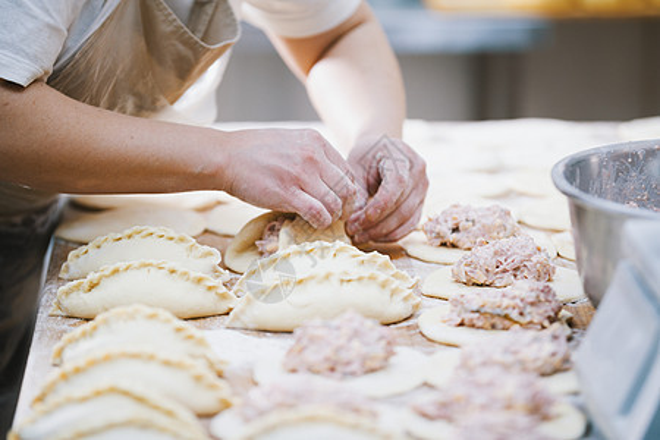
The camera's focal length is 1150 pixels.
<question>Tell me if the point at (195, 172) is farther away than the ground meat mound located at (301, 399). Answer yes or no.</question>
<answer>yes</answer>
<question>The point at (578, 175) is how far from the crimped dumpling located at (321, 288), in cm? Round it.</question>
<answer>around 25 centimeters</answer>
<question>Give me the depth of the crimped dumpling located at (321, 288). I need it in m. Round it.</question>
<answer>around 0.97 meters</answer>
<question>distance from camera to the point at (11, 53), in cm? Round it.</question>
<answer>around 97 centimeters</answer>
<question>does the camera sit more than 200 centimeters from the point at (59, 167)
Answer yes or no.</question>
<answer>no</answer>
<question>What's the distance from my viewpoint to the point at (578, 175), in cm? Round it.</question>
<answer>around 102 centimeters</answer>
